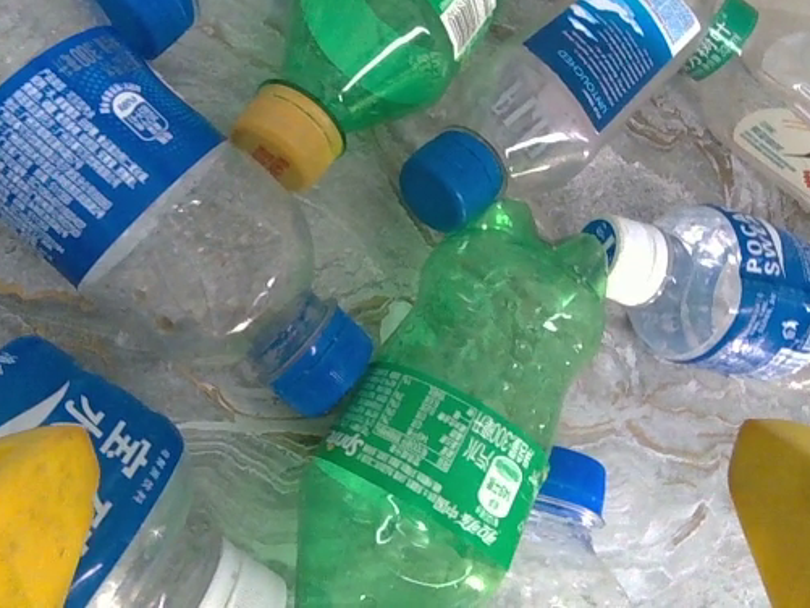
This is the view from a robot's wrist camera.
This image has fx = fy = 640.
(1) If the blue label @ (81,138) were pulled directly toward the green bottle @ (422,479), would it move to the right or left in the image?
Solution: right
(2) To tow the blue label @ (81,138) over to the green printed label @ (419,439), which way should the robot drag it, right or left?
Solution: right
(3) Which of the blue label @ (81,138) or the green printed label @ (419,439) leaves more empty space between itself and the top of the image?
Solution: the green printed label
